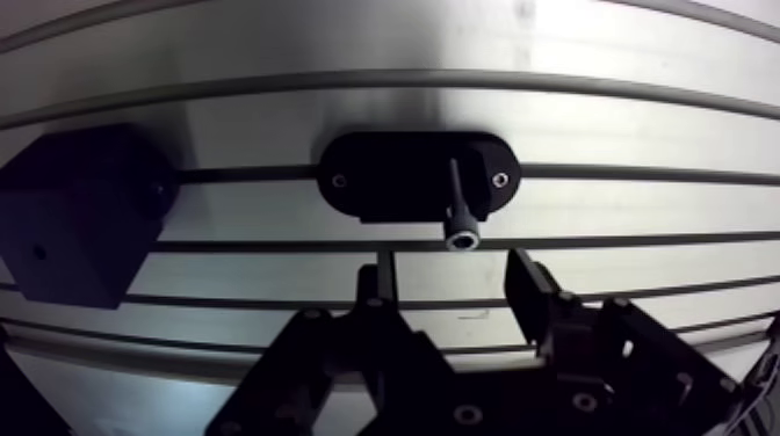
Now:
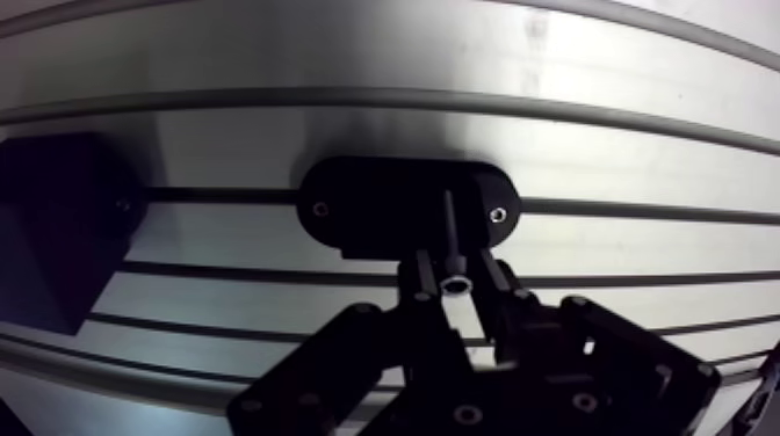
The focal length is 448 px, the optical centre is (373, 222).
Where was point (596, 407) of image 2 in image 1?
on the gripper
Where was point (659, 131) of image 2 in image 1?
[649, 98]
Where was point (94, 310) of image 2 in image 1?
[130, 290]
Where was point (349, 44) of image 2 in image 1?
[357, 32]
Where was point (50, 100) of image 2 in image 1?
[83, 96]
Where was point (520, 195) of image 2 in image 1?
[520, 161]
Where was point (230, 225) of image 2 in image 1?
[256, 201]
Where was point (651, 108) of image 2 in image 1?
[639, 76]
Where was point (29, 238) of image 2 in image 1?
[74, 220]
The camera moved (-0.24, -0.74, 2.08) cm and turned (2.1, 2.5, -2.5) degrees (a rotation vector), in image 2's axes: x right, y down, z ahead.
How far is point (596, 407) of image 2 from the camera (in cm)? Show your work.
Same point in image 1: it moves with the camera, so can't triangulate
Estimated depth ≈ 7.8 cm
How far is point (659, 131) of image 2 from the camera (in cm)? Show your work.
Same point in image 1: (649, 98)
Lens distortion: too large to triangulate
Estimated depth ≈ 18.8 cm
